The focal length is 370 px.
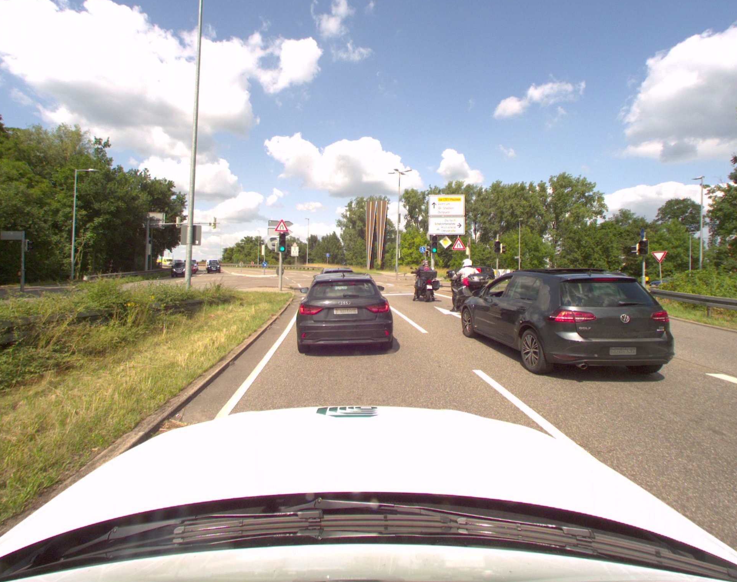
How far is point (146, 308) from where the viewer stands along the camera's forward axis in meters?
6.94

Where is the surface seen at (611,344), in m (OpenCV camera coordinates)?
(3.02, 0.65, 4.98)

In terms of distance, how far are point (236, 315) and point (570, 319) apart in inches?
321

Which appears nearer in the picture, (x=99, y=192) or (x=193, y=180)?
(x=193, y=180)

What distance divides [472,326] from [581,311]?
311 centimetres

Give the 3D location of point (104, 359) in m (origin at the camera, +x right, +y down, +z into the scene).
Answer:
(-3.63, 0.92, 4.95)

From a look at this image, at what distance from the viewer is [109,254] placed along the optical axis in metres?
38.4

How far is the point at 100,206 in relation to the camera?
29375mm

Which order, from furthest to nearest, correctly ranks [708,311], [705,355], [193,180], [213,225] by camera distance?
1. [213,225]
2. [708,311]
3. [193,180]
4. [705,355]

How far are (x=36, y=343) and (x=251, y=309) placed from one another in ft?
22.5

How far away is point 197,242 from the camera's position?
423 inches

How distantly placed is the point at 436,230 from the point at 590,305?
19.1 metres

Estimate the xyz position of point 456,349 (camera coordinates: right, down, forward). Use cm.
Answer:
(155, 103, 697)

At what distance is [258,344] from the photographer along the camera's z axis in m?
7.41

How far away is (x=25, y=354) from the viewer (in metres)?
4.18

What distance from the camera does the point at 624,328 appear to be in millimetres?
5021

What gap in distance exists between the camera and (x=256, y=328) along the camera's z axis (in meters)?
8.43

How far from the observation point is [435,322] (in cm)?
997

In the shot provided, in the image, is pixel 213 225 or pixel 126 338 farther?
pixel 213 225

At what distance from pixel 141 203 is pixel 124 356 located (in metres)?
33.3

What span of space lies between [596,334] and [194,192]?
1040cm

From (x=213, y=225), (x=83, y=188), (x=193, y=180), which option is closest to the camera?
(x=193, y=180)

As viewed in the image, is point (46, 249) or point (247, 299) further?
point (46, 249)
